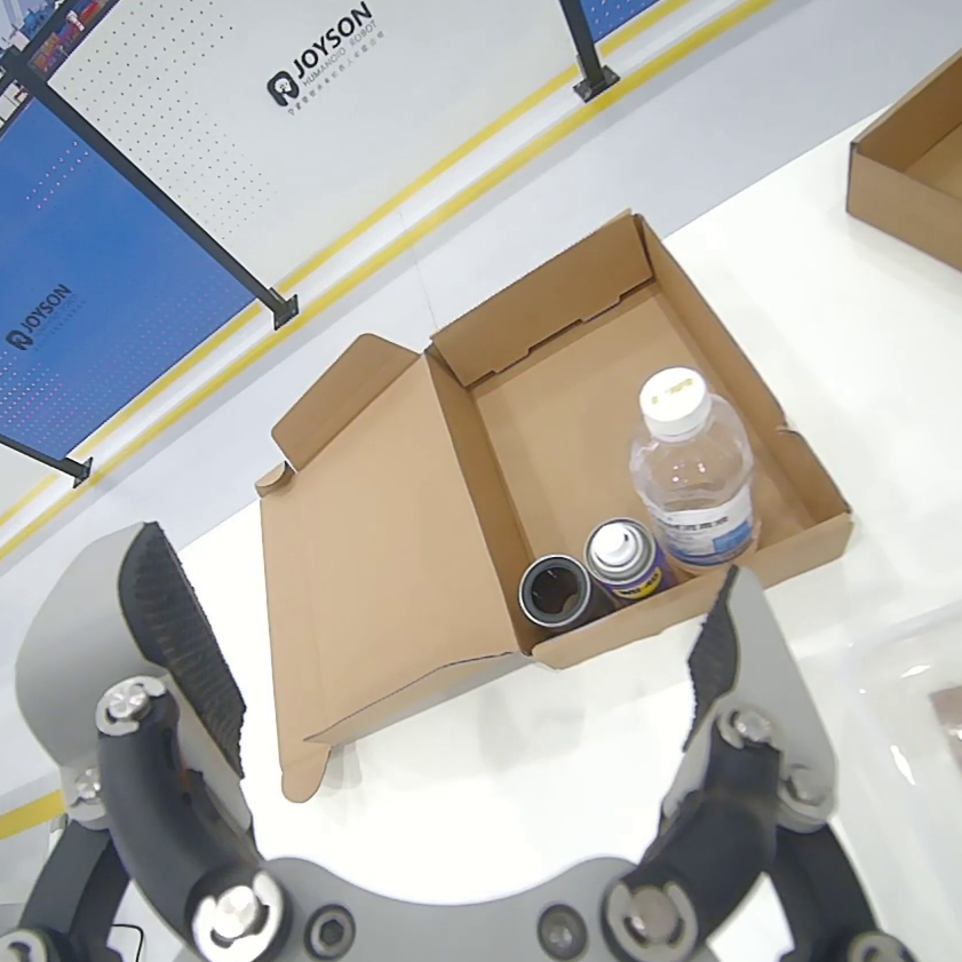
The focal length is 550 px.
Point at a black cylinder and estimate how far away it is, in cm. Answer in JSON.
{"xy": [554, 590], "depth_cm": 37.8}
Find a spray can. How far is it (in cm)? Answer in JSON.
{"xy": [625, 557], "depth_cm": 32.2}
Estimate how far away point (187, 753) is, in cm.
8.5
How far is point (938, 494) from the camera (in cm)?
34.2
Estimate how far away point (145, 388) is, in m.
2.62
